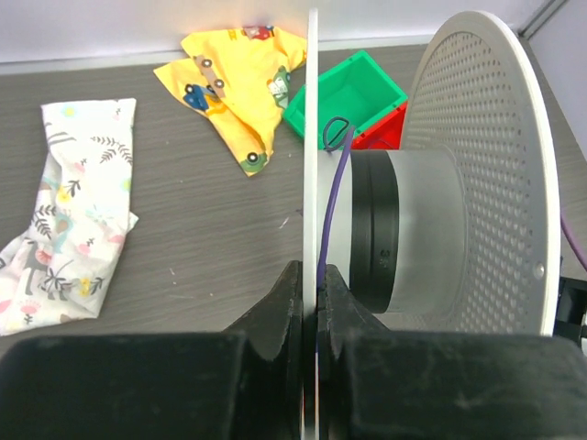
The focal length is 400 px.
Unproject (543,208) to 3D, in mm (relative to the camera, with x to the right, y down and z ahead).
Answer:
(67, -3, 102)

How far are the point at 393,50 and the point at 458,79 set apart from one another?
730 mm

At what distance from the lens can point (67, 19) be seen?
62.3 cm

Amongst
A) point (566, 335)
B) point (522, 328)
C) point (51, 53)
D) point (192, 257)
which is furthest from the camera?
point (51, 53)

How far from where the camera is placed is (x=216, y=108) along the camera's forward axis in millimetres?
675

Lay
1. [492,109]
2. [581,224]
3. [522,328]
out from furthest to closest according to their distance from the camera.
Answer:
[581,224]
[492,109]
[522,328]

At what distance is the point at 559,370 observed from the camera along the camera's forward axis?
0.099 feet

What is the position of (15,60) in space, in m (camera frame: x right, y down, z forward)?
(-0.453, -0.260, 0.669)

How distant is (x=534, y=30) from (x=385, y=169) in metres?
0.986

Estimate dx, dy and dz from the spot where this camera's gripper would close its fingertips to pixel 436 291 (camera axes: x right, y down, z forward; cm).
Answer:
(5.5, 1.2, 1.6)

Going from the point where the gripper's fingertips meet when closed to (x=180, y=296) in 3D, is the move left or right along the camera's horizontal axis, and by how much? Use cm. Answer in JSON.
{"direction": "left", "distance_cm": 17.0}

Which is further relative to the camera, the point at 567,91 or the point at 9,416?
the point at 567,91

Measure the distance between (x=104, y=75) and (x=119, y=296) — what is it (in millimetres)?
374

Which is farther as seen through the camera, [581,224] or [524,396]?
[581,224]

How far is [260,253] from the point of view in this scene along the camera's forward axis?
0.627 m

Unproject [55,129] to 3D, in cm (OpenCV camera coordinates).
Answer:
(-35.1, -13.4, 60.4)

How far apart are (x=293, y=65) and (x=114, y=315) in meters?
0.503

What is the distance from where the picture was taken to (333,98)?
0.741 meters

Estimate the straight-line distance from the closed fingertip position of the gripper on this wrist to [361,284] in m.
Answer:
0.029

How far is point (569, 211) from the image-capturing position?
0.759 metres

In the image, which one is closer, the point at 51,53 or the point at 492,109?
the point at 492,109

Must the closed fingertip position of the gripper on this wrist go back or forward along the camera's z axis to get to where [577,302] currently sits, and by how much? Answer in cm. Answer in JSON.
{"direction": "forward", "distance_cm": 23.6}

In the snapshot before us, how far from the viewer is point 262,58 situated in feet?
2.333

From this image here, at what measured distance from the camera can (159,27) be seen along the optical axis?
678mm

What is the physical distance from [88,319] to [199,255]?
0.171 metres

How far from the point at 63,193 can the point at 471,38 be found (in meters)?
0.584

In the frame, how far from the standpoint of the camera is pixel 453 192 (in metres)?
0.160
